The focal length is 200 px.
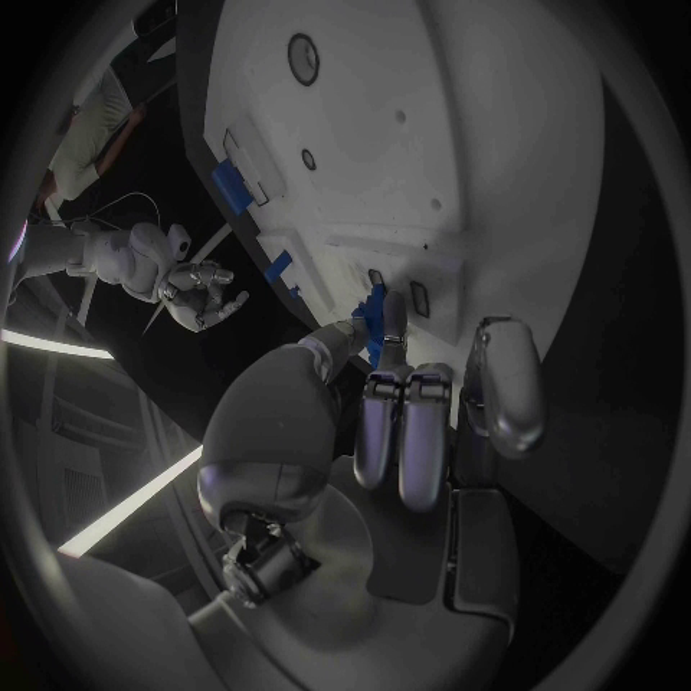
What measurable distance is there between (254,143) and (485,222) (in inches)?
6.96

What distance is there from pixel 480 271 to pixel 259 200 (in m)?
0.193

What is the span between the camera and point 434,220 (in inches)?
2.91

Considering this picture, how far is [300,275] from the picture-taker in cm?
25.4

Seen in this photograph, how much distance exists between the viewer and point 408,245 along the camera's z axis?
0.345ft

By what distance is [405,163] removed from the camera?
6.4 centimetres

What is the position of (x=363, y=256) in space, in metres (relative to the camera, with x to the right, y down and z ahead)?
(0.010, -0.051, 0.131)

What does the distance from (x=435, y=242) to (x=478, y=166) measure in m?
0.041

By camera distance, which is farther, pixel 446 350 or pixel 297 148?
pixel 446 350

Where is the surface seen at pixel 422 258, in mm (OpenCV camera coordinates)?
(39, -38, 96)

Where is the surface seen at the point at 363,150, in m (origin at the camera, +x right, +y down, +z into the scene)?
(0.006, -0.072, 0.072)

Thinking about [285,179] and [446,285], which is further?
[285,179]

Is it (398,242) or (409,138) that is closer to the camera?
(409,138)

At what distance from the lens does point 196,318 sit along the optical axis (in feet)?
0.957

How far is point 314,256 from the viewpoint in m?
0.213

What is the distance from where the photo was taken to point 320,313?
1.192ft

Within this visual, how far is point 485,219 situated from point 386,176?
0.150 feet

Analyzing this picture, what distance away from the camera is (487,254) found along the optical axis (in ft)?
0.233

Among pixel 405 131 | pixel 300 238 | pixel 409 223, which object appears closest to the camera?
pixel 405 131

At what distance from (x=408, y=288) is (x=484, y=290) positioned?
0.047 metres

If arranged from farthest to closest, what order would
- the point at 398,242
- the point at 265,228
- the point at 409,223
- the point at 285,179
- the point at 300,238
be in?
the point at 265,228 → the point at 300,238 → the point at 285,179 → the point at 398,242 → the point at 409,223

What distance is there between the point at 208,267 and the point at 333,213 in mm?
291

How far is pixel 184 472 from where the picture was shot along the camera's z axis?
1.633m
